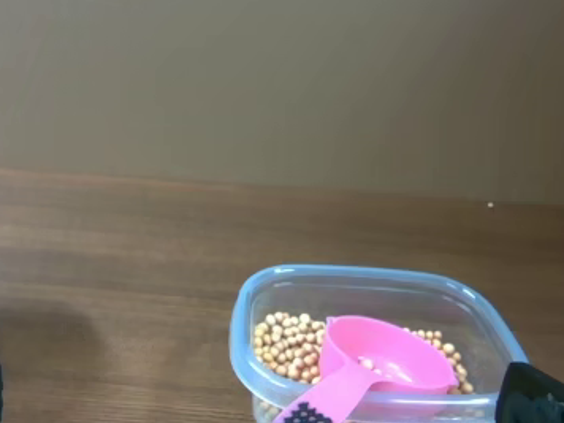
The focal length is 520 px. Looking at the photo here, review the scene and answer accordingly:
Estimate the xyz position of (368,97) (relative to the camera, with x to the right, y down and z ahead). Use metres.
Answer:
(0.098, -0.131, 0.593)

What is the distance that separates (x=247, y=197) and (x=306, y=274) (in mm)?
271

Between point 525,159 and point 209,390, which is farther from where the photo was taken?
point 525,159

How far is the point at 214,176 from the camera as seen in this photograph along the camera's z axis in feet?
2.068

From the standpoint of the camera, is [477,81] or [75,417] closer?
[75,417]

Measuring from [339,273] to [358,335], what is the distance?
4.4cm

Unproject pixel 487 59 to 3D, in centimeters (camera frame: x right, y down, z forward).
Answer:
(22.7, -16.9, 57.9)

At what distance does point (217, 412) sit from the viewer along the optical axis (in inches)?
12.71

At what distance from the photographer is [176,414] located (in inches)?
12.51

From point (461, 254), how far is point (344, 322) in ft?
0.853

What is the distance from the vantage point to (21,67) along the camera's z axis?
1.830 feet

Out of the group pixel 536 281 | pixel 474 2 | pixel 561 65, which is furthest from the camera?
pixel 561 65

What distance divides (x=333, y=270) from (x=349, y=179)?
1.005ft

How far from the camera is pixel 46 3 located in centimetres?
52.8

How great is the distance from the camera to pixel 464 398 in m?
0.254

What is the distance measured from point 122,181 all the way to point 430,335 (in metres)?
0.408

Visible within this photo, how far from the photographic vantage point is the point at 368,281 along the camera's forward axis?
348 millimetres

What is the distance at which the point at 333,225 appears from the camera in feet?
1.845

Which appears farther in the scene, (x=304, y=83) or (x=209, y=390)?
(x=304, y=83)

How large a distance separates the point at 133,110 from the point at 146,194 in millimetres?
99

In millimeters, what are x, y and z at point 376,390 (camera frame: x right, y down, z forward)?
(46, 88, 258)

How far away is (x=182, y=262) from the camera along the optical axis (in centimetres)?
46.8

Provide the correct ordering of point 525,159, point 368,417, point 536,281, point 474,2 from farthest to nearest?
point 525,159, point 474,2, point 536,281, point 368,417
